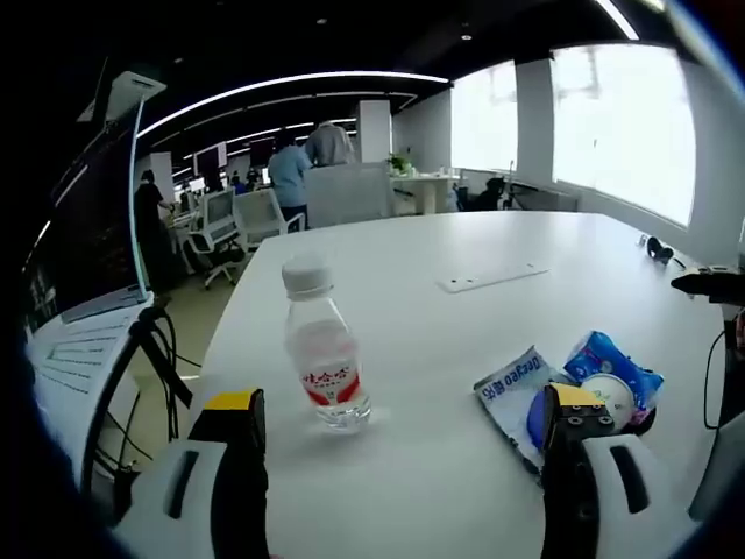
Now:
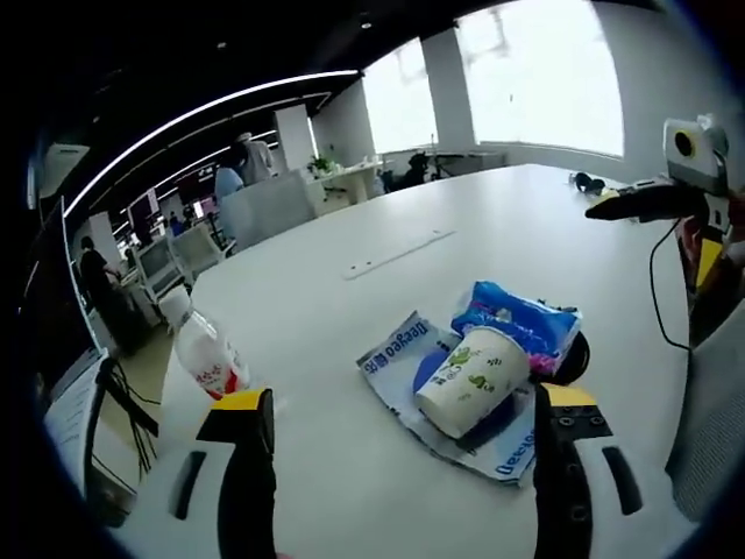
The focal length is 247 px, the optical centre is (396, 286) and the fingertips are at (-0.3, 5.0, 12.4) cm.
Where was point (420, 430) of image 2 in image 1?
[538, 463]
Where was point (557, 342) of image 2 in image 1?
[645, 398]
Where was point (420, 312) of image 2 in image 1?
[536, 347]
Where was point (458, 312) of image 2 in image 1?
[570, 355]
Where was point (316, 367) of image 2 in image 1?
[422, 379]
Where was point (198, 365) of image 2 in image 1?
[316, 361]
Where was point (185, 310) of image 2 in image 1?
[319, 288]
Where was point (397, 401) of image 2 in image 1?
[514, 431]
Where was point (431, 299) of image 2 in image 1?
[536, 335]
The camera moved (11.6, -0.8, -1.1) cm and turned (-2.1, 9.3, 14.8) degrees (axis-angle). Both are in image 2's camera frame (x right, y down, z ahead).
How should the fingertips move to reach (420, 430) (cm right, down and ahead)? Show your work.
Match in image 1: (538, 463)
Lens distortion: too large to triangulate
Depth by eye ≈ 19.6 cm
Right of the camera ≈ 2.2 cm
Down from the camera ≈ 13.0 cm
Offset = (right, down, depth) - fingertips = (2.2, 13.0, 19.6) - (-0.3, 5.0, 12.4) = (2.5, 8.0, 7.2) cm
Between the fingers? no
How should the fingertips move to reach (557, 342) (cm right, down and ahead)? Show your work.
Match in image 1: (645, 398)
Lens distortion: too large to triangulate
Depth by eye ≈ 20.3 cm
Right of the camera ≈ 16.0 cm
Down from the camera ≈ 5.6 cm
Offset = (right, down, depth) - fingertips = (16.0, 5.6, 20.3) - (-0.3, 5.0, 12.4) = (16.3, 0.6, 7.9) cm
Between the fingers? no
